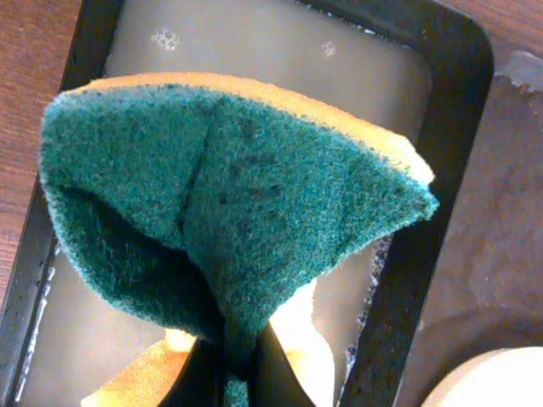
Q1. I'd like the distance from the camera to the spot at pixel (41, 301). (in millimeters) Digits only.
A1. 168

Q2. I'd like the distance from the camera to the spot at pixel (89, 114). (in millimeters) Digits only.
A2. 66

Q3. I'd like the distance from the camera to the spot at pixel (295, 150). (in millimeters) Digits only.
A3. 71

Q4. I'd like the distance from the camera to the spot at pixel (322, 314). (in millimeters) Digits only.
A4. 217

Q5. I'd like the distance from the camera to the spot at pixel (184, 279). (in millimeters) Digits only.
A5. 84

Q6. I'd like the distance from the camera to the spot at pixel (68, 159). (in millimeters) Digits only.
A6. 69

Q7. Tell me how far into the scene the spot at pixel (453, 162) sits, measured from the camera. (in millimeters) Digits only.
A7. 199

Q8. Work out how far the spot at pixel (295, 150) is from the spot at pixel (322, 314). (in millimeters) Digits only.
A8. 166

